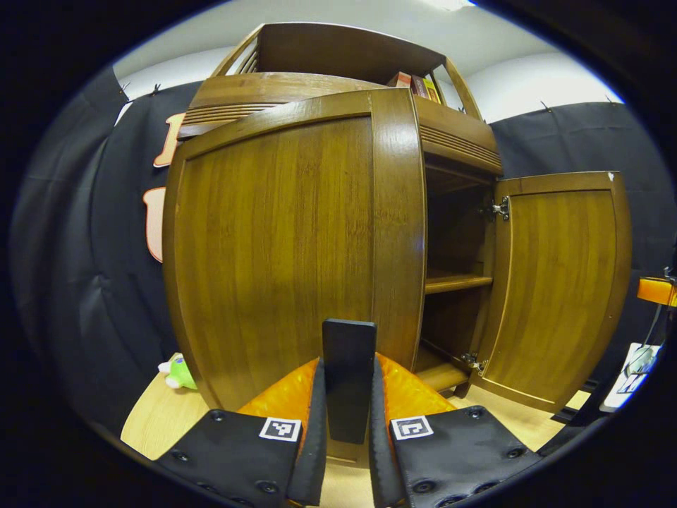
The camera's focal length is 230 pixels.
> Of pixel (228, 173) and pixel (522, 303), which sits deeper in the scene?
Measured from the camera, the farther of pixel (228, 173) and pixel (522, 303) is pixel (522, 303).
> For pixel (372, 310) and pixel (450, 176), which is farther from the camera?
Between pixel (372, 310) and pixel (450, 176), the greater distance from the camera belongs to pixel (450, 176).
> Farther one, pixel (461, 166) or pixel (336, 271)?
Looking at pixel (461, 166) and pixel (336, 271), the one further back is pixel (461, 166).
